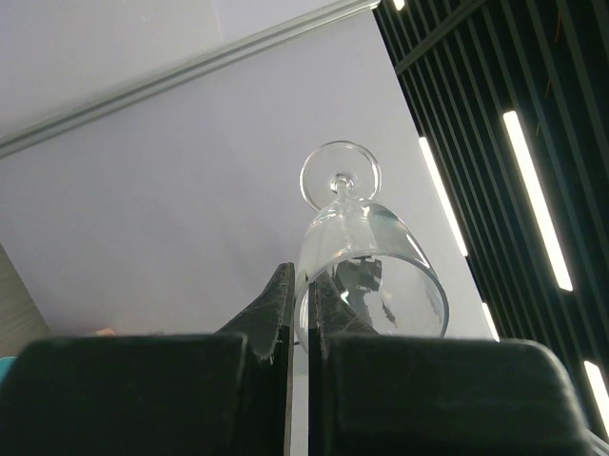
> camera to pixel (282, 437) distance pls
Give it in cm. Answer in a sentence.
The range from the camera to pixel (282, 437) is 7.6 centimeters.
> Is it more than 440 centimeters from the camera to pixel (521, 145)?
no
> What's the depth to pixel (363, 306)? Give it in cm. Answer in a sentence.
The camera is separated from pixel (363, 306) by 15.7 centimeters.
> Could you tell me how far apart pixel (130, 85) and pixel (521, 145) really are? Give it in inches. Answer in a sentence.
The distance of pixel (130, 85) from pixel (521, 145) is about 88.0 inches.
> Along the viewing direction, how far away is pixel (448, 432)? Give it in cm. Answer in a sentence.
In this image, the depth of pixel (448, 432) is roughly 2.9 centimeters.
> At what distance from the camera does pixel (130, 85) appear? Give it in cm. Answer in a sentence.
The distance between the lens and pixel (130, 85) is 77.3 centimeters.
